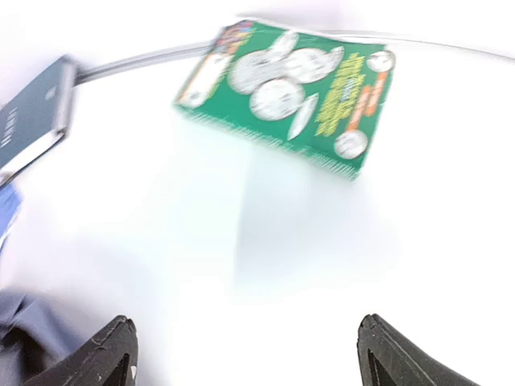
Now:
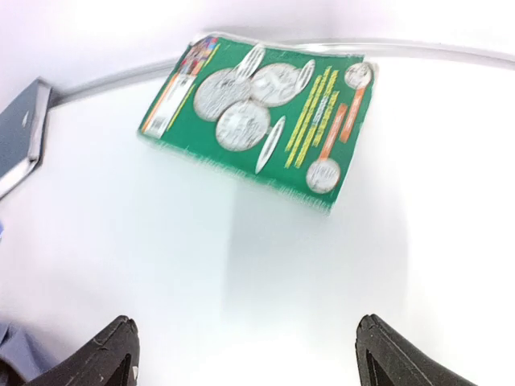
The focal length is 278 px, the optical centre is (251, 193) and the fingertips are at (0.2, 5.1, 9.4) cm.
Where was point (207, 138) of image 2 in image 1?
[242, 110]
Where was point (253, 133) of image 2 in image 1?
[288, 106]
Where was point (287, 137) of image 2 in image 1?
[317, 111]
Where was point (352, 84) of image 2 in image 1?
[375, 68]
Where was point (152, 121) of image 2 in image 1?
[189, 94]
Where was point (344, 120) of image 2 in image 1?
[370, 98]
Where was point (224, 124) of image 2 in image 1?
[260, 98]
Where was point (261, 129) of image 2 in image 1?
[295, 103]
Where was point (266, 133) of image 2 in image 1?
[300, 107]
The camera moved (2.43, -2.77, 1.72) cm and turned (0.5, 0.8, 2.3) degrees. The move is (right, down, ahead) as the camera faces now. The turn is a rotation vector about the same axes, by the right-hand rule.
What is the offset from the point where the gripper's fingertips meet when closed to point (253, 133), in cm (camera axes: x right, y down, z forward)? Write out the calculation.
Same point in image 1: (288, 106)
Lens distortion: small
Corrected for the turn = (288, 106) rotated by (-0.5, -0.8, -2.3) degrees = (281, 107)
Parallax in x = 281 - 253 = 28 px
Pixels from centre = 281 - 251 = 30 px
Depth = (focal length * move right - pixels from centre * move ahead) / parallax = (278 * 2.43 - 30 * 1.72) / 28 = (675.54 - 51.6) / 28 = 623.94 / 28 = 22.3 cm
Right of the camera = (x - centre x) * depth / focal length = (253 - 251) * 22.3 / 278 = 0.2 cm
Down from the camera = (y - centre y) * depth / focal length = (133 - 193) * 22.3 / 278 = -4.8 cm
Offset = (right, down, depth) - fingertips = (0.2, -4.8, 22.3) - (0.2, 5.1, 9.4) = (0.0, -9.9, 12.9) cm
If I closed now, would that point be between the fingertips? no
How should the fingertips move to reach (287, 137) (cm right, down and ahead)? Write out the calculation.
Same point in image 1: (317, 111)
Lens distortion: too large to triangulate
Depth: about 20.9 cm
Right of the camera = (x - centre x) * depth / focal length = (287 - 251) * 20.9 / 278 = 2.7 cm
Down from the camera = (y - centre y) * depth / focal length = (137 - 193) * 20.9 / 278 = -4.2 cm
Offset = (right, down, depth) - fingertips = (2.7, -4.2, 20.9) - (0.2, 5.1, 9.4) = (2.5, -9.3, 11.5) cm
If I closed now, would that point be between the fingertips? no
